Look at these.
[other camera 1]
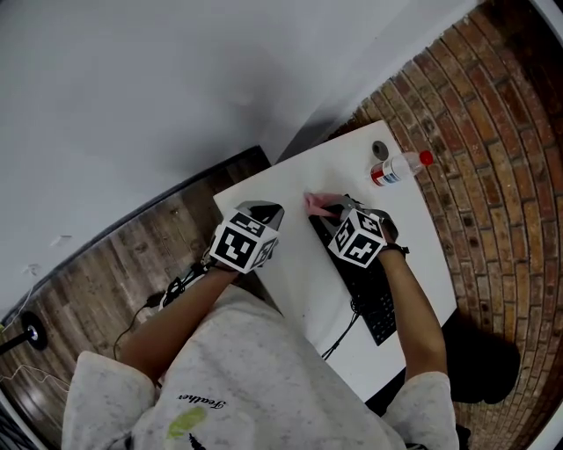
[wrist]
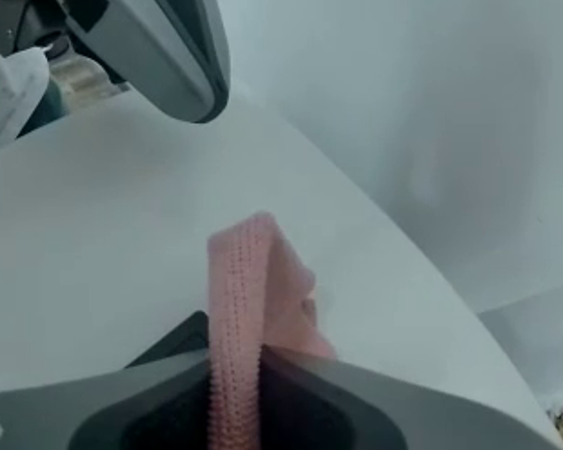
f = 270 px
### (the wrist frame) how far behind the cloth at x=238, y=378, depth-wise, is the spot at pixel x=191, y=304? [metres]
Roughly 0.058 meters

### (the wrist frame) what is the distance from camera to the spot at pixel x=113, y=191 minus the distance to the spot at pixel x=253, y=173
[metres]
Roughly -0.042 meters

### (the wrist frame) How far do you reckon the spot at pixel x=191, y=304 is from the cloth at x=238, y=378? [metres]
Roughly 0.068 meters

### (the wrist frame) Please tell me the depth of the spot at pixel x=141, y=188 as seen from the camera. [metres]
Roughly 0.160 meters

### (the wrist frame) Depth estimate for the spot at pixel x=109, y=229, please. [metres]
Roughly 0.142 meters

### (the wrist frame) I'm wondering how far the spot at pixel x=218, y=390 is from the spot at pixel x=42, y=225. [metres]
Roughly 0.141 meters

